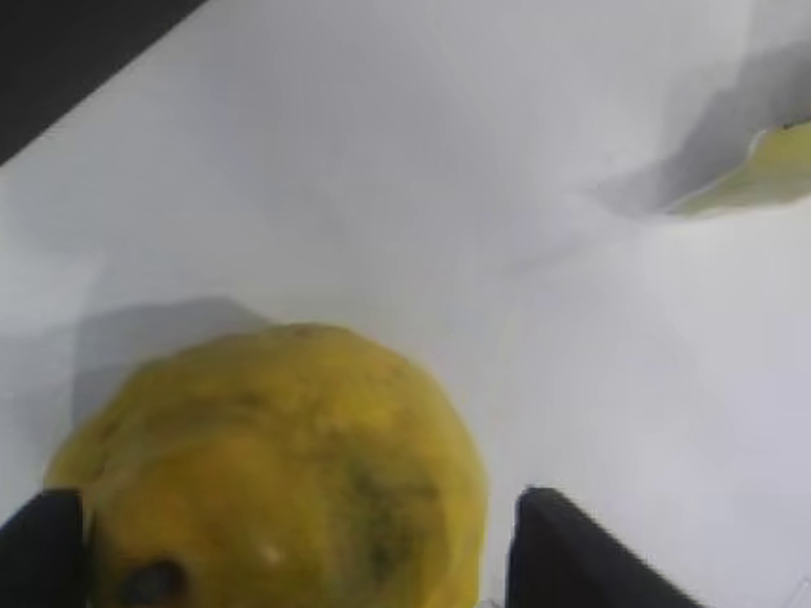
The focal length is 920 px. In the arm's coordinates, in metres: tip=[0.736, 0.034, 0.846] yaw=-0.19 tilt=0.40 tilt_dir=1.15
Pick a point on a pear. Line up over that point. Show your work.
Pear: pixel (282, 530)
Where the gripper would land: (299, 555)
Gap right in the image ≈ -0.003 m
Gap up in the image ≈ 0.006 m
Image right, in the arm's axes = (cos(yaw), sin(yaw)) = (cos(-0.19), sin(-0.19)) = (0.982, -0.189)
Image up, in the arm's axes = (-sin(yaw), cos(yaw)) = (0.189, 0.982)
Move = gap right · image right + gap up · image up = -0.003 · (0.982, -0.189) + 0.006 · (0.189, 0.982) = (-0.002, 0.006) m
New position = tip + move = (0.736, 0.034) + (-0.002, 0.006) = (0.734, 0.040) m
Distance to move = √((-0.002)² + 0.006²) = 0.006 m
Lined up to begin with (within 0.02 m)? 0.006 < 0.02, so yes
